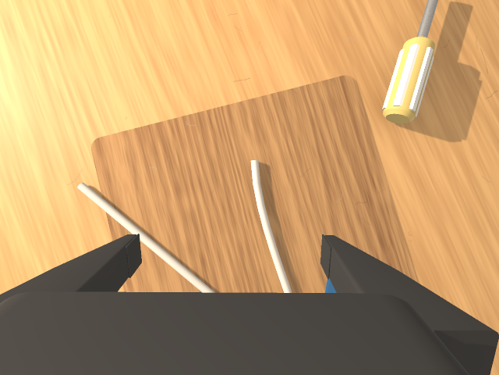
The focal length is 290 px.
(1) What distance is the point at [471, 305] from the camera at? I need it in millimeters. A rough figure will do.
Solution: 238
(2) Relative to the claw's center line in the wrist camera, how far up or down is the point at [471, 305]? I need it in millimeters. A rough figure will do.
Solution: down: 86
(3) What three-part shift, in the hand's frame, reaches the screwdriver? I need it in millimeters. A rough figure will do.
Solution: right: 134; up: 95; forward: 111
